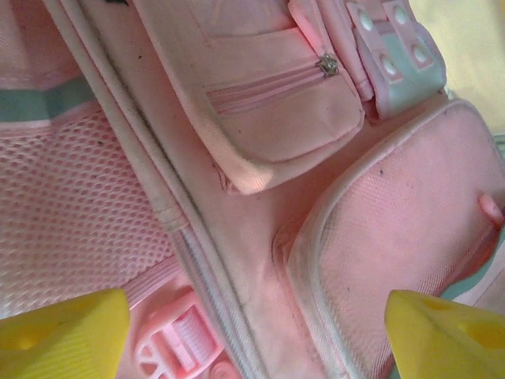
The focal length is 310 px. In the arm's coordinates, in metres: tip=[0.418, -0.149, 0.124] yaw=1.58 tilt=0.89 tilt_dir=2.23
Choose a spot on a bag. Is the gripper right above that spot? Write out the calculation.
Bag: pixel (258, 181)
Where the gripper would land: (203, 286)
Offset right in the picture ≈ 0.016 m
Offset up in the picture ≈ 0.039 m
Picture right, in the arm's axes = (cos(yaw), sin(yaw)) = (cos(1.58), sin(1.58)) = (-0.009, 1.000)
Picture up, in the arm's axes = (-sin(yaw), cos(yaw)) = (-1.000, -0.009)
Move = offset right * picture right + offset up * picture up = 0.016 * (-0.009, 1.000) + 0.039 * (-1.000, -0.009) = (-0.039, 0.016) m
Target = tip + move = (0.418, -0.149) + (-0.039, 0.016) = (0.379, -0.133) m
Length of the move = sqrt((-0.039)^2 + 0.016^2) = 0.042 m
Lined up (within 0.02 m)? 0.042 >= 0.02, so no
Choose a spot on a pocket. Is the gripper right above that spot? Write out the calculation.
Pocket: pixel (398, 224)
Where the gripper would land: (203, 286)
Offset right in the picture ≈ 0.104 m
Offset up in the picture ≈ 0.018 m
Picture right, in the arm's axes = (cos(yaw), sin(yaw)) = (cos(1.58), sin(1.58)) = (-0.009, 1.000)
Picture up, in the arm's axes = (-sin(yaw), cos(yaw)) = (-1.000, -0.009)
Move = offset right * picture right + offset up * picture up = 0.104 * (-0.009, 1.000) + 0.018 * (-1.000, -0.009) = (-0.019, 0.104) m
Target = tip + move = (0.418, -0.149) + (-0.019, 0.104) = (0.399, -0.045) m
Length of the move = sqrt((-0.019)^2 + 0.104^2) = 0.106 m
Lined up (within 0.02 m)? 0.106 >= 0.02, so no
